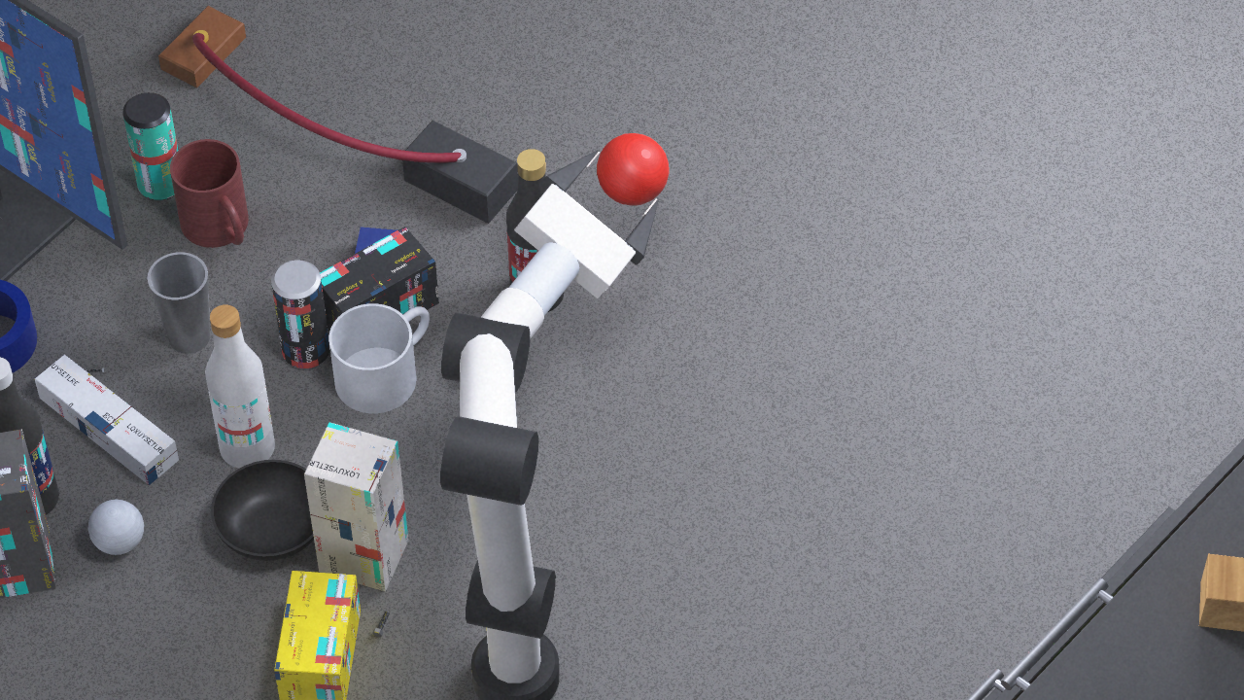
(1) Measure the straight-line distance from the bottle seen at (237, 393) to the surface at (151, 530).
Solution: ~19cm
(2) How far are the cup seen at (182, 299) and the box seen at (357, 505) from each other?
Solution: ~36cm
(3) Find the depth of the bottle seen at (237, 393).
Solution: ~328cm
